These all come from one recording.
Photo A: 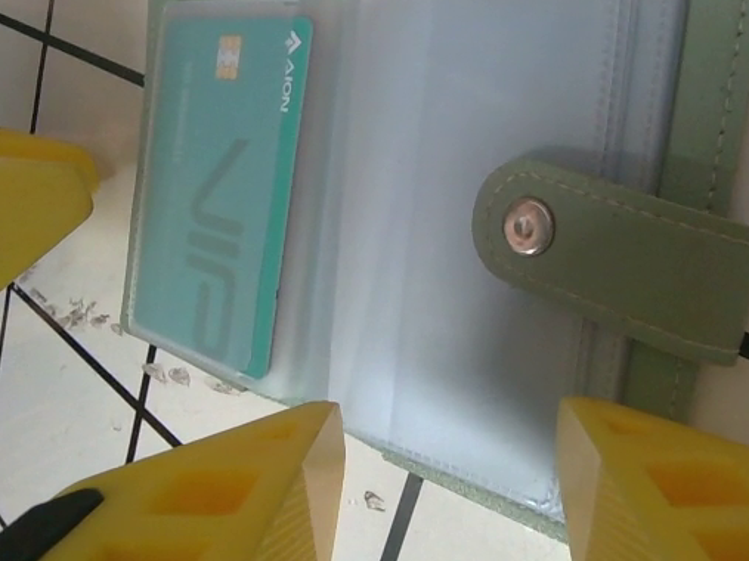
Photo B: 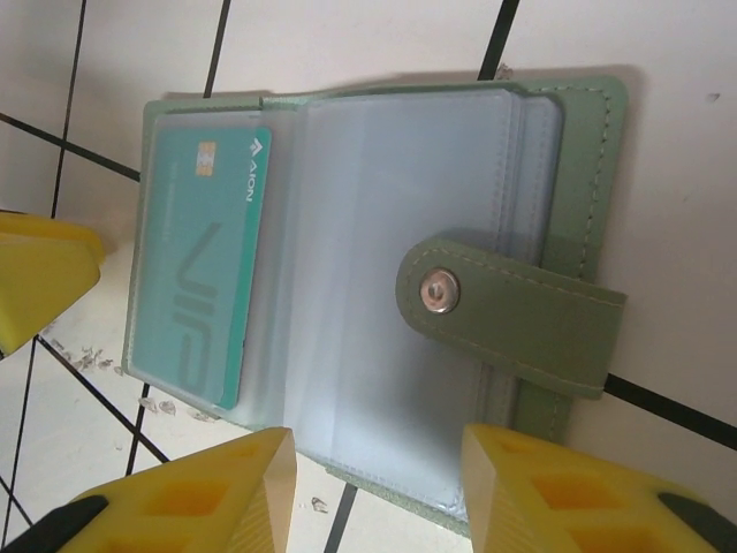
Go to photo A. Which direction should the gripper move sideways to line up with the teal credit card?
left
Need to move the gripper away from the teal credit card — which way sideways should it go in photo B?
right
